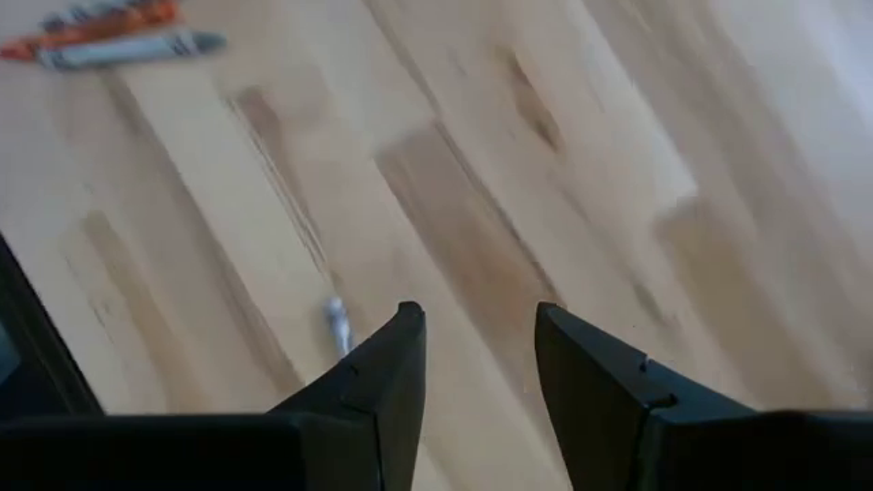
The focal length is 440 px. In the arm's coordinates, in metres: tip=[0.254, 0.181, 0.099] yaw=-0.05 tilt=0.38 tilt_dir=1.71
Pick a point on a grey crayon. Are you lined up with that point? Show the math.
Grey crayon: at (186, 42)
Going straight down, the gripper lands at: (483, 286)
Gap right in the picture ≈ -0.151 m
Gap up in the picture ≈ 0.124 m
Picture right, in the arm's axes = (cos(yaw), sin(yaw)) = (cos(-0.05), sin(-0.05)) = (0.999, -0.050)
Picture up, in the arm's axes = (-sin(yaw), cos(yaw)) = (0.050, 0.999)
Move = gap right · picture right + gap up · picture up = -0.151 · (0.999, -0.050) + 0.124 · (0.050, 0.999) = (-0.145, 0.131) m
Goal = tip + move = (0.254, 0.181) + (-0.145, 0.131) = (0.109, 0.312) m
Distance to move = √((-0.145)² + 0.131²) = 0.195 m
Lined up (within 0.02 m)? 0.195 ≥ 0.02, so no
